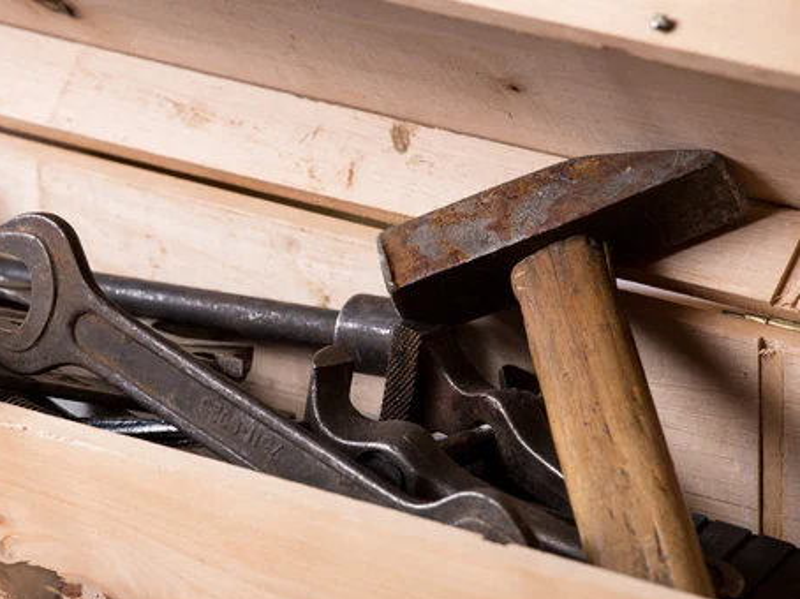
How wide does the hand have to open to take the wooden hammer handle @ (607, 420)? Tell me briefly.
Best guess: 32 mm.
Measure the width of the hammer from the image. Tell me briefly.
Around 115 mm, I'd say.
What's the range from the camera to the open-end wrench @ (161, 369)? Tell me briefly.
Looks like 644 mm.
